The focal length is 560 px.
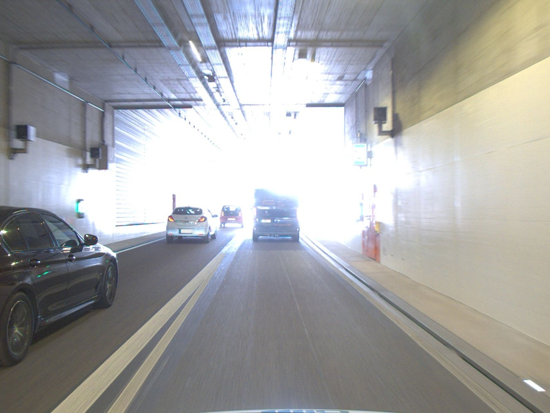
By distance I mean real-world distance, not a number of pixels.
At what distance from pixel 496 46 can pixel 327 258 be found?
364 inches

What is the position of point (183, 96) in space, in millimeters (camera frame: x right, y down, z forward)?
(-3160, -3608, 19170)

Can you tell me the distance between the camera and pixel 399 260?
1263cm

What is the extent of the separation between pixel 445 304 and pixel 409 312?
619 mm

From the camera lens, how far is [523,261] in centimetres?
674

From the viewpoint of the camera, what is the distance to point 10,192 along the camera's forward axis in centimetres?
1274

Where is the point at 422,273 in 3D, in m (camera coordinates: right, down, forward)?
(2.90, 1.25, 10.90)

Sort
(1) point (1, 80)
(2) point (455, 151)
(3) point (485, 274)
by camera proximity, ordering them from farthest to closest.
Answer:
(1) point (1, 80) → (2) point (455, 151) → (3) point (485, 274)

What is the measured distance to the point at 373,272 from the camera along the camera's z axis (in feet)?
40.6

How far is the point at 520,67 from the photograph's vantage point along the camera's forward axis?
6684 millimetres

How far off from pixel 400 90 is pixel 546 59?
6.33 m

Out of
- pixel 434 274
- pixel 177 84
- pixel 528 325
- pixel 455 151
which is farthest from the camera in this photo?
pixel 177 84

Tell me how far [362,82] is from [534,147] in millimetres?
11060

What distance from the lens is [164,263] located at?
14318 millimetres

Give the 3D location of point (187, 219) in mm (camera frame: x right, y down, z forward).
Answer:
(-3298, 462, 20927)

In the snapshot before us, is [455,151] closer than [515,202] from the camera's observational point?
No

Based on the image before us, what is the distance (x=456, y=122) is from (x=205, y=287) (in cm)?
516

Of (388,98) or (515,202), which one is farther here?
(388,98)

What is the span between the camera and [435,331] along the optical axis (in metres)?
6.93

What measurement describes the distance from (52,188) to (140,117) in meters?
8.34

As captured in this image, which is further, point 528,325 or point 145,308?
point 145,308

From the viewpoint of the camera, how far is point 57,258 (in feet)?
20.7

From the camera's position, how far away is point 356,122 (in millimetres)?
18113
